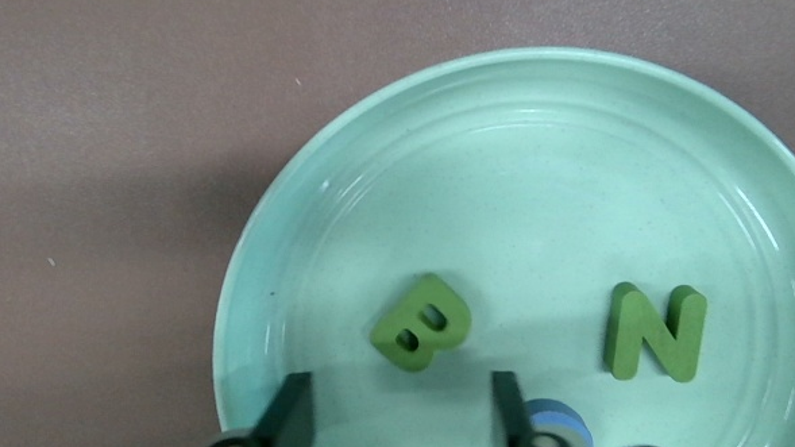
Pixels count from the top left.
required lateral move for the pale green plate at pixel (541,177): right
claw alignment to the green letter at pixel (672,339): right: 91mm; up: 14mm
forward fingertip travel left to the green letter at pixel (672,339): 11mm
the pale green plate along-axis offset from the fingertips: 14mm
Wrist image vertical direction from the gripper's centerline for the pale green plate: up
